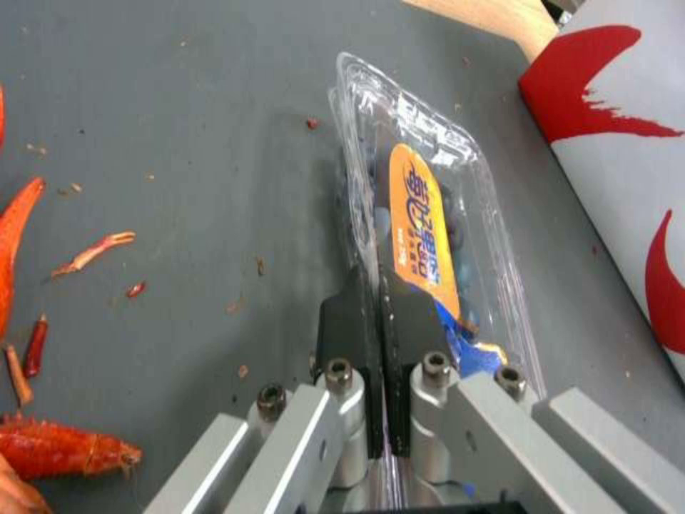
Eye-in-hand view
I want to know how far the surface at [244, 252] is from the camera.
15.0 centimetres.
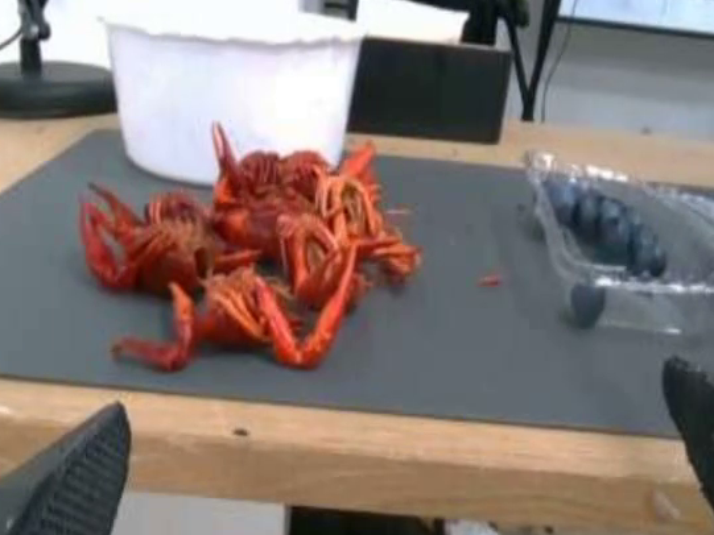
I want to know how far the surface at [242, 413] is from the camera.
26.3 centimetres.
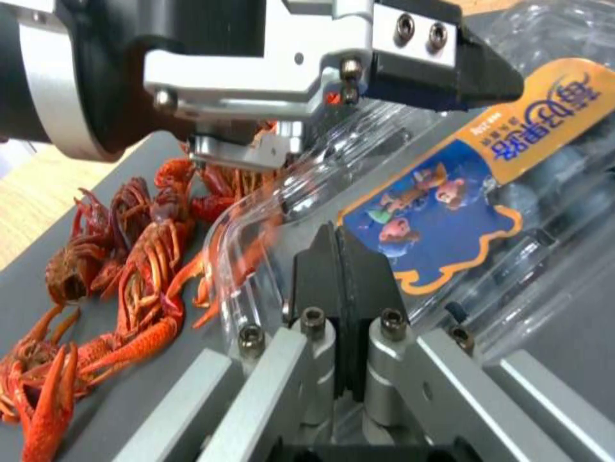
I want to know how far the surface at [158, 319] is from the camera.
17.4 centimetres.
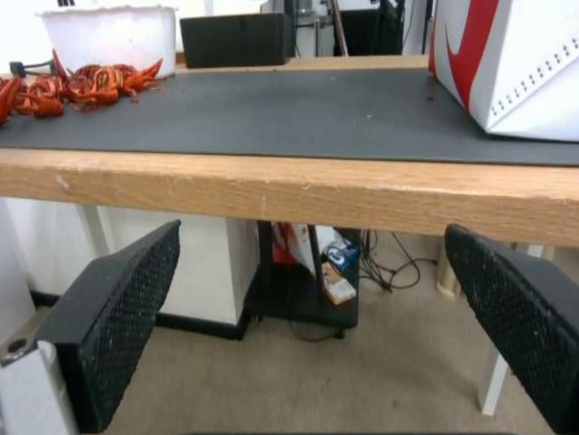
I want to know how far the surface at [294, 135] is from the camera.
25.0 centimetres.
